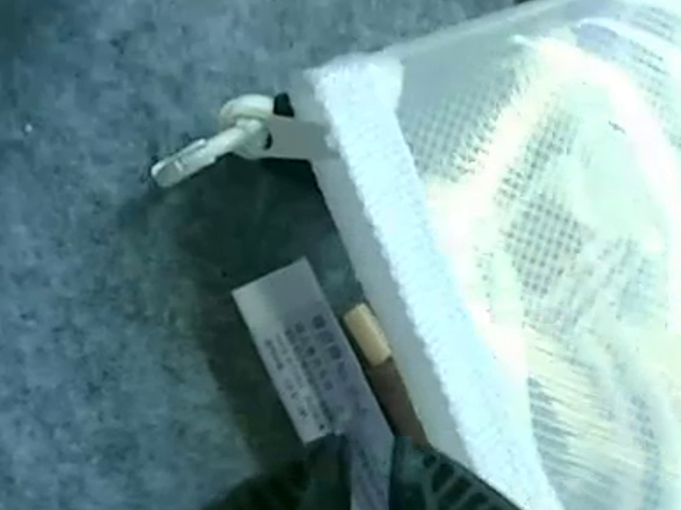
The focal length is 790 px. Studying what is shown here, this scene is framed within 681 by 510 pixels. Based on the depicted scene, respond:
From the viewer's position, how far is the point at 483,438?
13.3 centimetres

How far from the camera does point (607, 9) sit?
0.531ft

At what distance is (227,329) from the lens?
15.9cm

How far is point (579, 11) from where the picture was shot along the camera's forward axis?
6.31 inches

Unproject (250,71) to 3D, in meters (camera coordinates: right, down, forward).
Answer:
(-0.018, -0.037, 0.164)

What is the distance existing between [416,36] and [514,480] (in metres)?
0.09

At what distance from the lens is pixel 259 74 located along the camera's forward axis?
164 mm

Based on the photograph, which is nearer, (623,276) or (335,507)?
(335,507)

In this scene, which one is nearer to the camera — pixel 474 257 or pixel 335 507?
pixel 335 507

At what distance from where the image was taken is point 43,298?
156mm

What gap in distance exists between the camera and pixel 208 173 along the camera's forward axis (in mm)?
161

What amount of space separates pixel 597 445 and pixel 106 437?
0.316 feet

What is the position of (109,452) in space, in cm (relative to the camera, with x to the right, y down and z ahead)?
(-4.4, 3.8, 15.4)

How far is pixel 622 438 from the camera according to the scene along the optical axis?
155mm

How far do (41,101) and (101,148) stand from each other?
14 mm

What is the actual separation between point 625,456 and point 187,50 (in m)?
0.12
